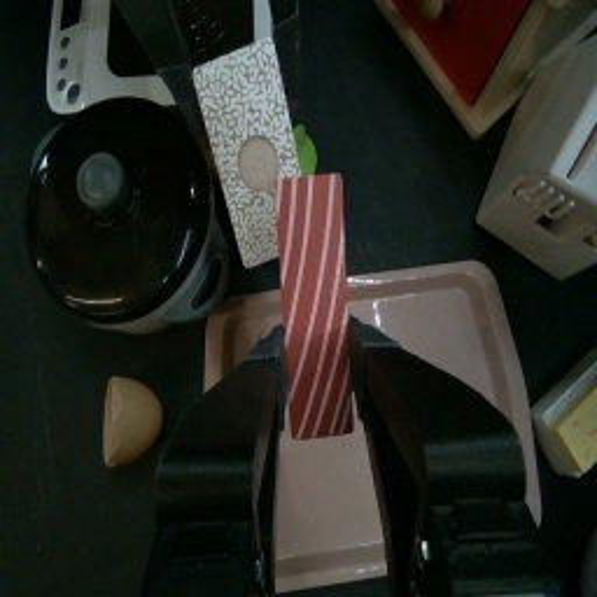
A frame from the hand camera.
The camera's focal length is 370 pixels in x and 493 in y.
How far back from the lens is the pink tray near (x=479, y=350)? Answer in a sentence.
The pink tray near (x=479, y=350) sits 25.8 centimetres from the camera.
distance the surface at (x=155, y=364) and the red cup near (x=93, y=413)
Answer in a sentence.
I can't tell, because I don't see any red cup.
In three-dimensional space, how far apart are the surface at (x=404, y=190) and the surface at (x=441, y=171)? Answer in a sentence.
A string stretched from the surface at (x=404, y=190) to the surface at (x=441, y=171) would measure 3.4 centimetres.
